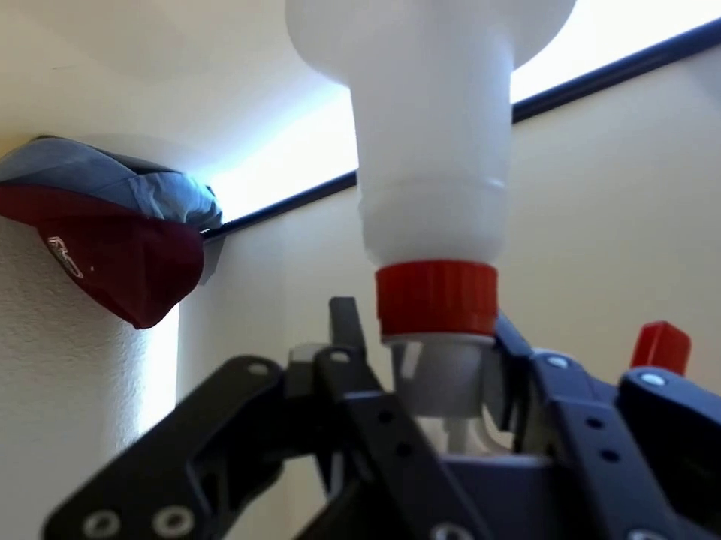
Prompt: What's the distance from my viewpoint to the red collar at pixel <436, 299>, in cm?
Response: 14.4cm.

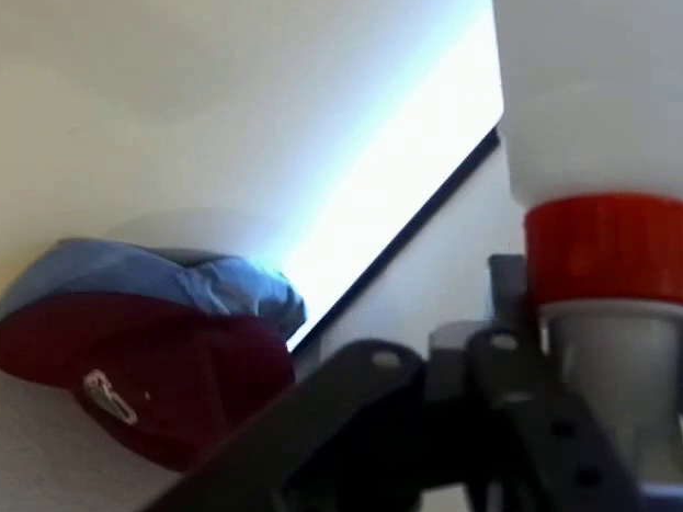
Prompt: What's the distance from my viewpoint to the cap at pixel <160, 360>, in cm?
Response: 72.5cm.

